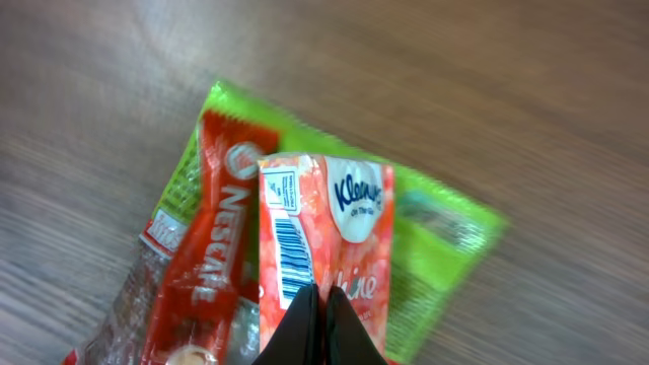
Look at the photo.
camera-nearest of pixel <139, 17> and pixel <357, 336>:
Pixel <357, 336>
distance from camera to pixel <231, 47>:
158 mm
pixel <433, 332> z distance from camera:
157 mm
